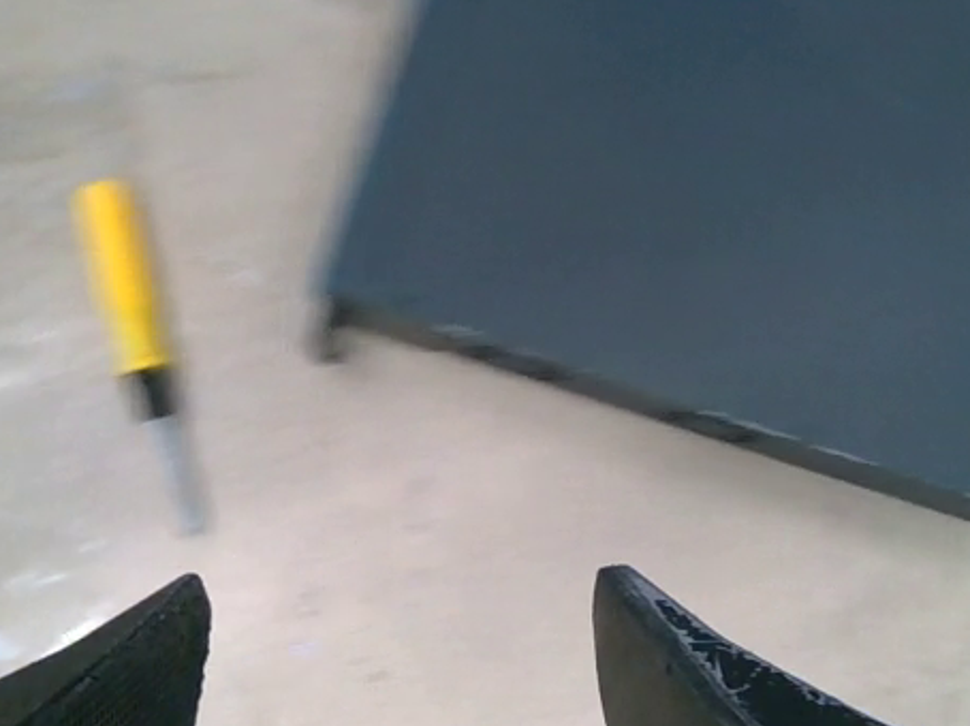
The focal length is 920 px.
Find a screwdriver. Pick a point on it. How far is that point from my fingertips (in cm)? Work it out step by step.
Where the fingertips would meet: at (407, 585), depth ≈ 14.8 cm
Screwdriver: at (112, 227), depth ≈ 36.0 cm
Forward = object depth - fingertip depth = 36.0 - 14.8 = 21.2 cm
Right of the fingertips ≈ -12.8 cm
Down from the fingertips ≈ -10.4 cm
Distance = √(forward² + right² + down²) = √(21.2² + (-12.8)² + (-10.4)²) = 26.9 cm
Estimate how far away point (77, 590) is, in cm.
35.6
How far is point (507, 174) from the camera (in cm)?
34.3
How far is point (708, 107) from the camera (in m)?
0.352
